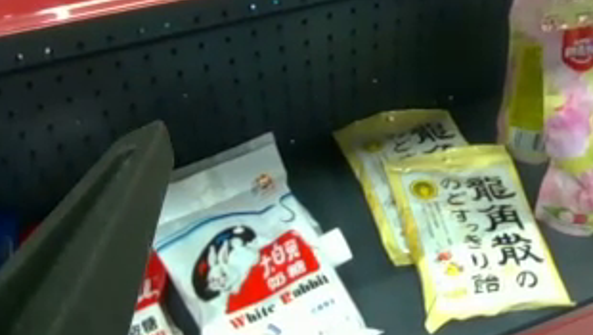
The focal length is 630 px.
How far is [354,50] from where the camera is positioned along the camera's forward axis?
631mm

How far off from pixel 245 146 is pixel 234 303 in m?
0.19

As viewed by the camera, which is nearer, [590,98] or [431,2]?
[590,98]

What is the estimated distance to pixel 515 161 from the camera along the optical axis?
0.64 meters

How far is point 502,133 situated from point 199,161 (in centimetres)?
31.5

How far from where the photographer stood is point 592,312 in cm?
52.9

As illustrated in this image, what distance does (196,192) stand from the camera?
0.57 m

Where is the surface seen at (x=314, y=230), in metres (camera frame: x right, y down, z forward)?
(0.018, 0.057, 0.558)

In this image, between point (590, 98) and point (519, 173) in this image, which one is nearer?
point (590, 98)

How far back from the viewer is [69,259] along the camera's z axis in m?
0.10

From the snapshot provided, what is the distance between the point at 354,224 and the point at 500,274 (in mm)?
146

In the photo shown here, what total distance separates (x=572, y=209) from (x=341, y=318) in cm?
24.0

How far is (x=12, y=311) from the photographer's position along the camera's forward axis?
0.09 m

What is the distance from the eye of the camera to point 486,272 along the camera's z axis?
1.732 feet

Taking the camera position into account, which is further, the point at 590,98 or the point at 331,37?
the point at 331,37

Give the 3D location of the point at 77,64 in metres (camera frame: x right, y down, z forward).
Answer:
(-0.184, -0.088, 0.559)

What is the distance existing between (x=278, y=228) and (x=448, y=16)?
286 mm

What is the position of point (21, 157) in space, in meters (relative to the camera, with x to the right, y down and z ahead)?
(-0.247, -0.008, 0.600)

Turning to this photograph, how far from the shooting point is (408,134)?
0.66 m

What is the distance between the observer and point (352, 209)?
0.61 meters

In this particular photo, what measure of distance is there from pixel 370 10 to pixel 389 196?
0.18 meters
